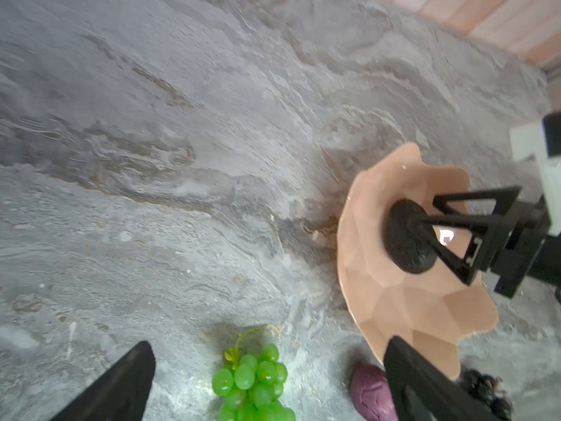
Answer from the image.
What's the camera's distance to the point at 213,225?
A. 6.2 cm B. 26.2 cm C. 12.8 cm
B. 26.2 cm
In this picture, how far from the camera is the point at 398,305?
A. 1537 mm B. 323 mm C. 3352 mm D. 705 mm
B. 323 mm
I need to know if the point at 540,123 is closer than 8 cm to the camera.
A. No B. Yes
A. No
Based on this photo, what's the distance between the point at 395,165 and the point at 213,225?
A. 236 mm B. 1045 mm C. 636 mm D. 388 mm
A. 236 mm
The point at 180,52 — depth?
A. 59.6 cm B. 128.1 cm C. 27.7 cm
C. 27.7 cm
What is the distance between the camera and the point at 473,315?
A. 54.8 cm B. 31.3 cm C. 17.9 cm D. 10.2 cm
B. 31.3 cm
